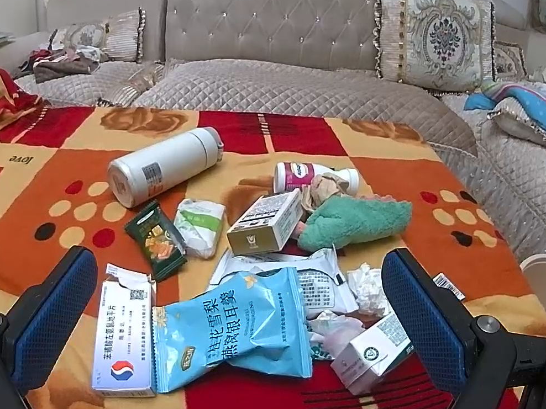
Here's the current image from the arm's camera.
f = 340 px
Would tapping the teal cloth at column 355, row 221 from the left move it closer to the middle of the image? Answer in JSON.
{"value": "no"}
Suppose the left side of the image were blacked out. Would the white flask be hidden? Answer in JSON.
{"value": "yes"}
